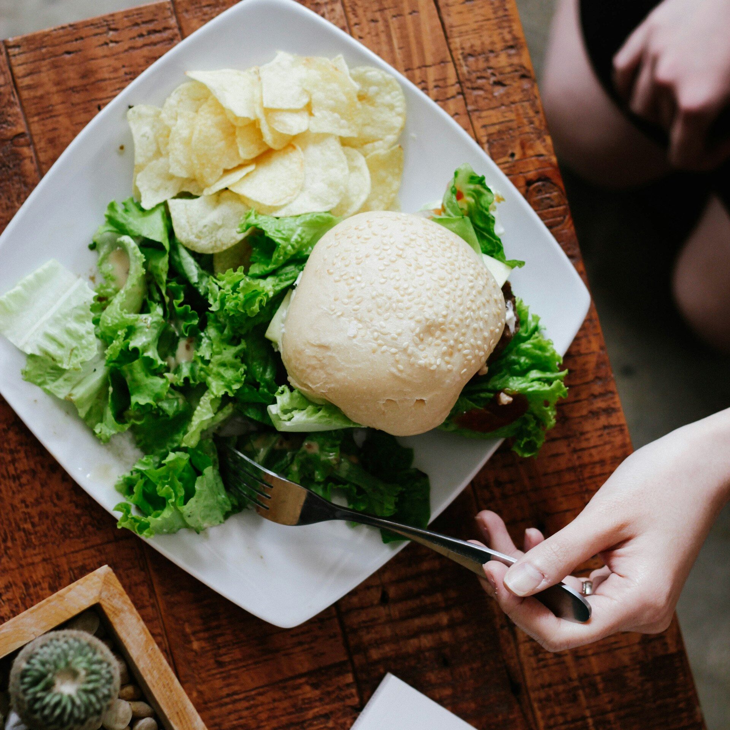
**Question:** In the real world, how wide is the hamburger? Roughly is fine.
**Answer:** 10 cm.

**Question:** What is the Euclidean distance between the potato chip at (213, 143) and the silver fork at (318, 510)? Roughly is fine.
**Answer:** 19 cm.

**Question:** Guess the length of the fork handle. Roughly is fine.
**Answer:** 13 cm.

